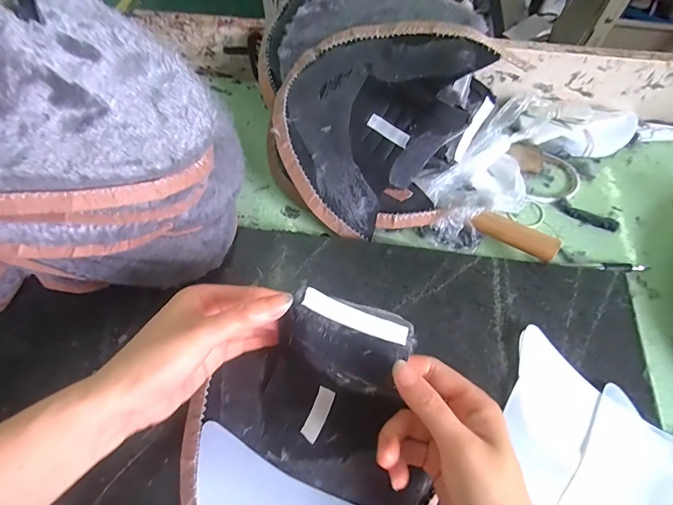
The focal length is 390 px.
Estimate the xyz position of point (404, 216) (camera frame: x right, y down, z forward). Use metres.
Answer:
(0.074, -0.039, 0.422)

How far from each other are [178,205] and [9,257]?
0.130 m

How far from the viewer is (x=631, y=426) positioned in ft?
1.056

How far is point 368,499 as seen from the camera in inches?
11.09

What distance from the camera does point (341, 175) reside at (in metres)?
0.411

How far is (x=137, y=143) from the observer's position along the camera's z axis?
1.078 ft

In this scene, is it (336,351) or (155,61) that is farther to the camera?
(155,61)

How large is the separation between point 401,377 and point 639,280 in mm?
338

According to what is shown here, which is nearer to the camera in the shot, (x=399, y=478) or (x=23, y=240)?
(x=399, y=478)

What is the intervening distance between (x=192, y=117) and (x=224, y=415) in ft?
0.871

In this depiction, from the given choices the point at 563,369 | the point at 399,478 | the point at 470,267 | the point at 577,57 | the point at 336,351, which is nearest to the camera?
the point at 399,478

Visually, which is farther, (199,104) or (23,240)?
(199,104)

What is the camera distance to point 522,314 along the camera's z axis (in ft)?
1.231

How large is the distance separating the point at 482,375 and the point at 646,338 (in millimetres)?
186

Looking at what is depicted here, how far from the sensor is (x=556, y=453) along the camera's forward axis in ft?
1.044

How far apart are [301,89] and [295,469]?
0.360 metres

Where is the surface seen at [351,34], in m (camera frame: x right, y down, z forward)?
(0.016, -0.234, 0.419)

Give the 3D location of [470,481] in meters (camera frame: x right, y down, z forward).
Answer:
(0.074, 0.126, 0.215)

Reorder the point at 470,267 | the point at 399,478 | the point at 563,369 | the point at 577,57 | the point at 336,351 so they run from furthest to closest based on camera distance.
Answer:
the point at 577,57, the point at 470,267, the point at 563,369, the point at 336,351, the point at 399,478

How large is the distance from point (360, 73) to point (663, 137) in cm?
42.0

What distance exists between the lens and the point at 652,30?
1.452 meters

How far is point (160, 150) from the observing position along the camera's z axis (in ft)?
1.088

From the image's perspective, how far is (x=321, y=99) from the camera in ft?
1.359
